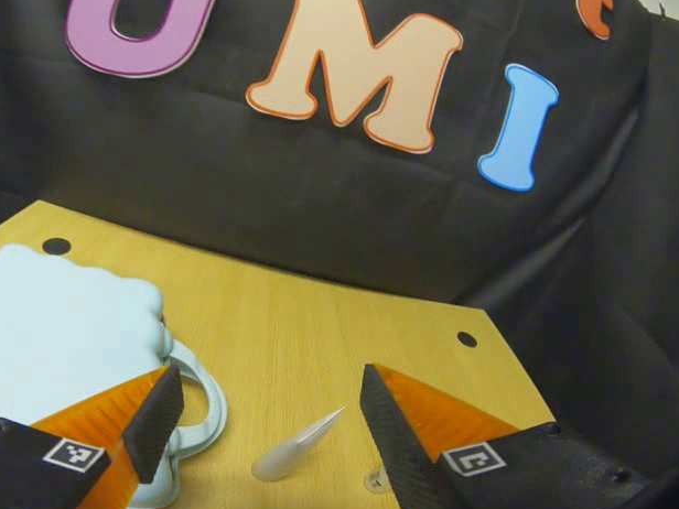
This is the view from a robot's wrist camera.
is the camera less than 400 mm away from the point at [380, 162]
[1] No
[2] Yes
[1] No
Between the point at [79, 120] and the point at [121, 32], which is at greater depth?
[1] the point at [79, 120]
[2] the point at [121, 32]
[1] the point at [79, 120]
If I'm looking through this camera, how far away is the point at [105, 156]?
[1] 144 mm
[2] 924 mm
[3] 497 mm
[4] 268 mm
[3] 497 mm
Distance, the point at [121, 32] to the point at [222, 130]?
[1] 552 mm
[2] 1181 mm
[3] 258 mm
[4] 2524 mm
[3] 258 mm
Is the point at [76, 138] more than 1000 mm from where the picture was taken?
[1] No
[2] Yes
[1] No
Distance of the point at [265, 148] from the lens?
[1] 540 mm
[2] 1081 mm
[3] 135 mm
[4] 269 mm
[1] 540 mm
